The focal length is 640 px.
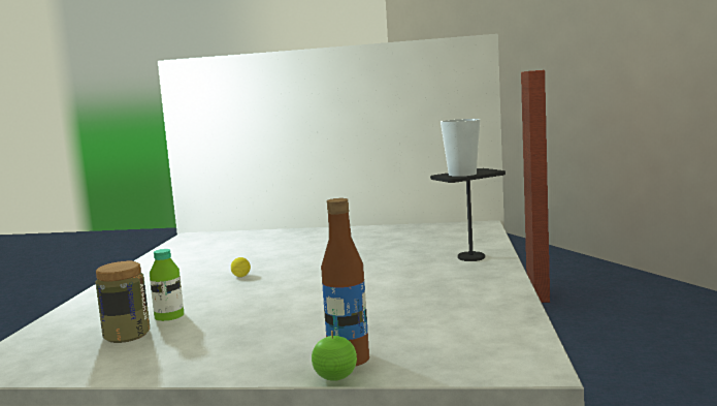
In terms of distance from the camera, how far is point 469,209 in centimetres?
138.1

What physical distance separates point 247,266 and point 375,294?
31.1 cm

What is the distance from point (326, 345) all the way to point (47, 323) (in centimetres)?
60.5

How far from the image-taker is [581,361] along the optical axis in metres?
2.630

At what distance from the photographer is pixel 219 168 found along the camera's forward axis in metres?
1.815

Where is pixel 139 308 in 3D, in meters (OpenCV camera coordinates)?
(-0.358, 0.172, 1.045)

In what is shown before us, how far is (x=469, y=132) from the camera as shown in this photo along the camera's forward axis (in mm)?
1312

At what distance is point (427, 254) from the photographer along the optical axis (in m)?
1.454

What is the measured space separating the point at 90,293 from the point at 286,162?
661 mm

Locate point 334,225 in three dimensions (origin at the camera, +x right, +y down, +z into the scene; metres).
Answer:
(-0.033, 0.031, 0.879)

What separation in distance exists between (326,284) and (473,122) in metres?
0.575

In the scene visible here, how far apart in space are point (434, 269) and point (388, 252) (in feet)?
0.590

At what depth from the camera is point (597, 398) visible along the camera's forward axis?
2.327 m

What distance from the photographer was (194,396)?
86.5 centimetres

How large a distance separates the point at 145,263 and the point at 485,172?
82.5 cm

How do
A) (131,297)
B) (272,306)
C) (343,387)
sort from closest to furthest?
(343,387), (131,297), (272,306)

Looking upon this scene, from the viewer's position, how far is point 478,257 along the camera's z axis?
1.377m

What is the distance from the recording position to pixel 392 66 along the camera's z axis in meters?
1.710

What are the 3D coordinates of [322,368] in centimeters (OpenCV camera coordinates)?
(-4.7, 21.4, 83.8)

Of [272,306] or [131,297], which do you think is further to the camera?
[272,306]

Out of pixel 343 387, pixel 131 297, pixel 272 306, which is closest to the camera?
pixel 343 387
